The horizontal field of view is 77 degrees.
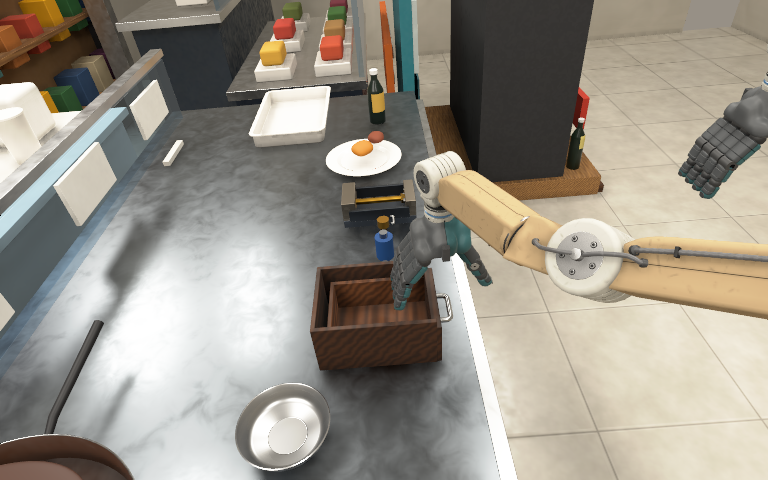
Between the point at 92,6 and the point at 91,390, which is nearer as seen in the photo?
the point at 91,390

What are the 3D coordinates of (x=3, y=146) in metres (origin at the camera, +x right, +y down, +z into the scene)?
(-1.840, -0.452, 2.339)

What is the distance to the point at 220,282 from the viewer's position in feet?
4.33

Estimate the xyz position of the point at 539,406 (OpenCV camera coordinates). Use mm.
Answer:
(607, 650, 1889)

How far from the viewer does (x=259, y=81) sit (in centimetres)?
267.1

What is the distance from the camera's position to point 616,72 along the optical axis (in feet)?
14.74

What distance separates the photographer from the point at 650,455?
1708 millimetres

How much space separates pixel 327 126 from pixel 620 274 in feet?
5.44

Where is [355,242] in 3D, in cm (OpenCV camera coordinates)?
(-8.3, 0.7, 141.3)

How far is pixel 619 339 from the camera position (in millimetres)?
2111

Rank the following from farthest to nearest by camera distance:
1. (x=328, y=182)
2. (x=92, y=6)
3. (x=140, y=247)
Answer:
(x=92, y=6) > (x=328, y=182) > (x=140, y=247)

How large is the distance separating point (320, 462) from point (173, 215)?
40.70 inches

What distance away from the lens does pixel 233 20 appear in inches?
135.04

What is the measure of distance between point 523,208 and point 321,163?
119.5cm

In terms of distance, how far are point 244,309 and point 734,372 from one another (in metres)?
1.93

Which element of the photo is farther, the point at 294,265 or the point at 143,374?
the point at 294,265

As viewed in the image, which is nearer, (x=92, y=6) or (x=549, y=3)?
(x=549, y=3)

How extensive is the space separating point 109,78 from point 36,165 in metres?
3.21

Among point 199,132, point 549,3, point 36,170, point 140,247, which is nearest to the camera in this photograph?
point 36,170

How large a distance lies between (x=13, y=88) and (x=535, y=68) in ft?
8.41

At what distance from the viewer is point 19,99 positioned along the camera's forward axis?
2.26m

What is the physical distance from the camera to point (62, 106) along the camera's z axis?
3422 mm

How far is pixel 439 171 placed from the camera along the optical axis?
828mm
